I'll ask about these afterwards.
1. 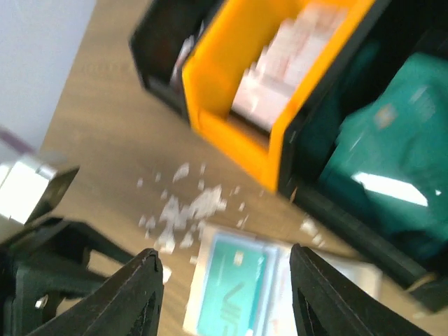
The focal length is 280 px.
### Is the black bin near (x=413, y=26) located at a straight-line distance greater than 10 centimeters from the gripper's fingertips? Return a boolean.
true

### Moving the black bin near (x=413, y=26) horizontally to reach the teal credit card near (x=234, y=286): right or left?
left

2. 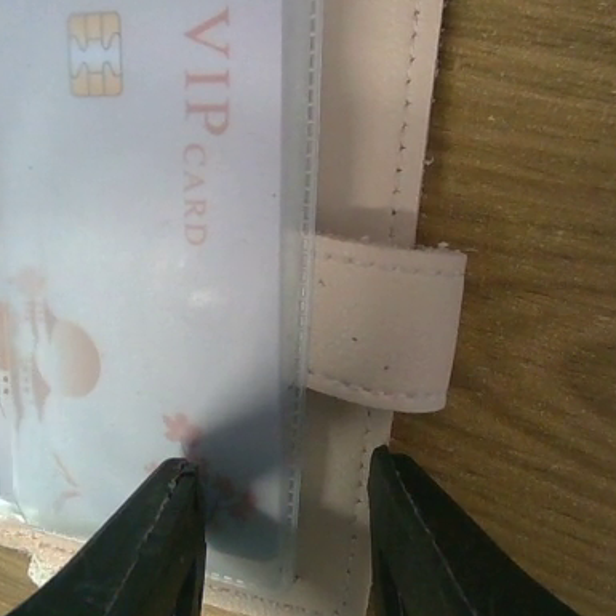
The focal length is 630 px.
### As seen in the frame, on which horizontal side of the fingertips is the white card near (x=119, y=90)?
left

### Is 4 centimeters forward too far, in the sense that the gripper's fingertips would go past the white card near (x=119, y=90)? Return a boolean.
true

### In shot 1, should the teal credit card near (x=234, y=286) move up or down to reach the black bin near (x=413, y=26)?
up

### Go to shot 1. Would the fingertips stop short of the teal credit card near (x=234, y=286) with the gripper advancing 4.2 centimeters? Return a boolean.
true

